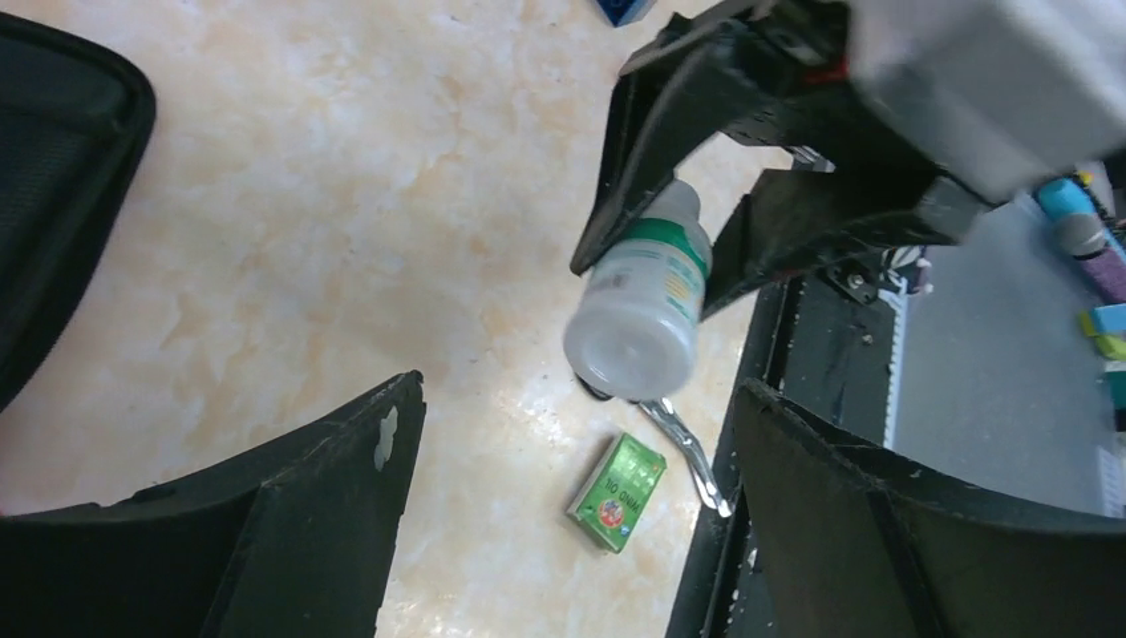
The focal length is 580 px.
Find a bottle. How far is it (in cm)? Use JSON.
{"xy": [631, 328], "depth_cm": 19.2}
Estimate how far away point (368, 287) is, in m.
0.310
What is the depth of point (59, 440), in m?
0.229
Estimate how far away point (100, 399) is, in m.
0.239
